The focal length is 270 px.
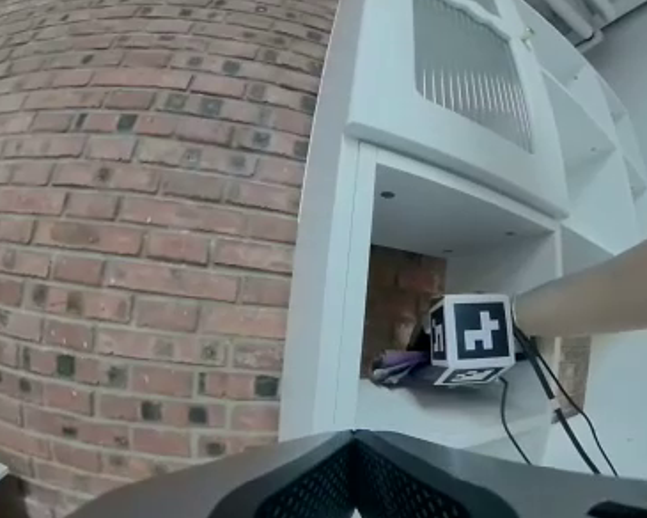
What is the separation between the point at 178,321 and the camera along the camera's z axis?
1.432ft

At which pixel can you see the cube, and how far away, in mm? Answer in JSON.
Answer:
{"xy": [472, 339], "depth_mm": 203}

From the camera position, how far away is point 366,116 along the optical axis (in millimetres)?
209

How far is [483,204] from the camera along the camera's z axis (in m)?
0.254

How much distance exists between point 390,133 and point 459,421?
28.6 cm

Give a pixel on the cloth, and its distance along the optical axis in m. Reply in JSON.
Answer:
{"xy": [399, 368], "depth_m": 0.342}

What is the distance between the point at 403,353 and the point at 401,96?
0.314 metres

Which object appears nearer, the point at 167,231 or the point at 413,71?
the point at 413,71

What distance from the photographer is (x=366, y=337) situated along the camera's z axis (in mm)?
513

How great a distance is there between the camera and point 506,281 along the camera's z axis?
335mm

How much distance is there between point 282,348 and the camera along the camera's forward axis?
46.9 centimetres

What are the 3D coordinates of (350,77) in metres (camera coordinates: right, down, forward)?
(0.021, -0.171, 0.230)

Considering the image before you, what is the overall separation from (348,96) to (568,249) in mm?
427

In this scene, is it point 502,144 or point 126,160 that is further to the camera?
point 126,160

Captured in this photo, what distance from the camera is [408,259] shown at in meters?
0.564

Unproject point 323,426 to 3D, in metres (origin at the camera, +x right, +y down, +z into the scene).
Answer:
(-0.002, 0.120, 0.171)

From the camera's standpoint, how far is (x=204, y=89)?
52.0 cm

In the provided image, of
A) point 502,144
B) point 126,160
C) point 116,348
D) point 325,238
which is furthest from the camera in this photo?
point 126,160

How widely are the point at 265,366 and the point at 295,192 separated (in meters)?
0.333
